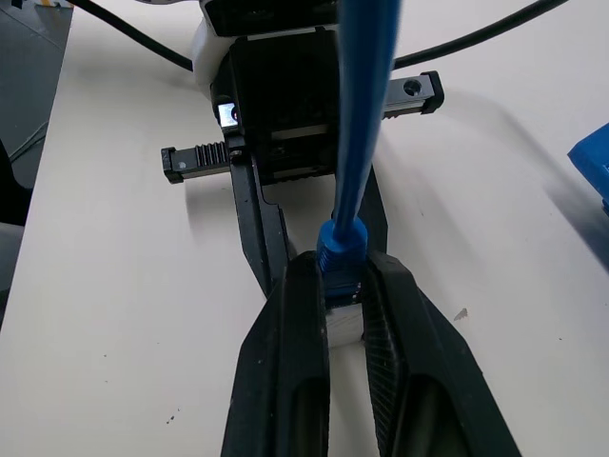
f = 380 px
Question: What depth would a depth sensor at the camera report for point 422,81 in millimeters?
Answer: About 129 millimeters.

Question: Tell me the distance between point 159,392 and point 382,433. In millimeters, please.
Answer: About 86 millimeters.

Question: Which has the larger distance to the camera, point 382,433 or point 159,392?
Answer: Point 159,392.

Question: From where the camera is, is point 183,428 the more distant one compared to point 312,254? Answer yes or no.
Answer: Yes.

